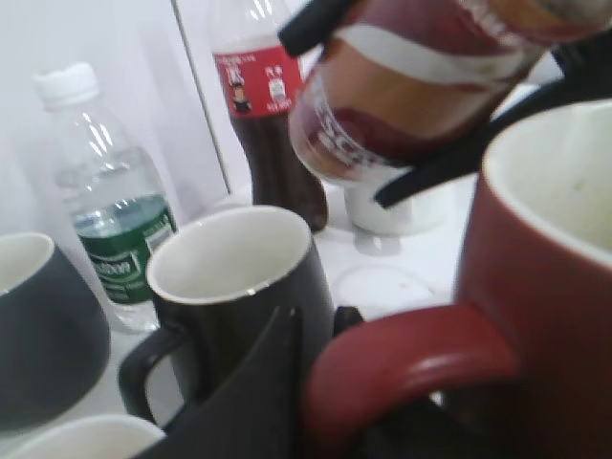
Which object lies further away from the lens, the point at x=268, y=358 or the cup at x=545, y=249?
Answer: The point at x=268, y=358
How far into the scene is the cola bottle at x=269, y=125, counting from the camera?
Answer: 286 millimeters
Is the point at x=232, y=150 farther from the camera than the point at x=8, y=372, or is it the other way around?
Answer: The point at x=232, y=150
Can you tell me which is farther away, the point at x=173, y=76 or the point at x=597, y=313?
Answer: The point at x=173, y=76
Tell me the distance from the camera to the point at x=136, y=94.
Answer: 335 millimeters
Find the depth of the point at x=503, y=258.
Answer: 72 millimeters
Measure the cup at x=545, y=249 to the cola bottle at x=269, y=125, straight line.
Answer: 235 millimeters
